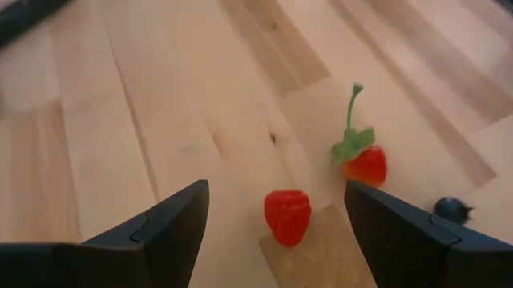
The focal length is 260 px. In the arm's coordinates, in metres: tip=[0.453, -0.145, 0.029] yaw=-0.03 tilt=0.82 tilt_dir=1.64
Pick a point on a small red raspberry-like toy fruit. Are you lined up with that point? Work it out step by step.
Small red raspberry-like toy fruit: at (286, 215)
Spot straight below the gripper: (283, 200)
Gap right in the picture ≈ 0.001 m
Gap up in the picture ≈ -0.007 m
Picture right, in the arm's axes = (cos(yaw), sin(yaw)) = (cos(-0.03), sin(-0.03)) = (1.000, -0.030)
Picture up, in the arm's axes = (-sin(yaw), cos(yaw)) = (0.030, 1.000)
Move = gap right × picture right + gap up × picture up = 0.001 × (1.000, -0.030) + (-0.007) × (0.030, 1.000) = (0.001, -0.007) m
Goal = tip + move = (0.453, -0.145) + (0.001, -0.007) = (0.454, -0.152) m
Distance to move = √(0.001² + (-0.007)²) = 0.007 m
Lined up (within 0.02 m)? 0.007 < 0.02, so yes
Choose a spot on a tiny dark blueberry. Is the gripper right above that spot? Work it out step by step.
Tiny dark blueberry: at (451, 210)
Spot straight below the gripper: (283, 200)
Gap right in the picture ≈ 0.080 m
Gap up in the picture ≈ -0.004 m
Picture right, in the arm's axes = (cos(yaw), sin(yaw)) = (cos(-0.03), sin(-0.03)) = (1.000, -0.030)
Picture up, in the arm's axes = (-sin(yaw), cos(yaw)) = (0.030, 1.000)
Move = gap right × picture right + gap up × picture up = 0.080 × (1.000, -0.030) + (-0.004) × (0.030, 1.000) = (0.080, -0.006) m
Goal = tip + move = (0.453, -0.145) + (0.080, -0.006) = (0.533, -0.151) m
Distance to move = √(0.080² + (-0.006)²) = 0.080 m
Lined up (within 0.02 m)? 0.080 ≥ 0.02, so no
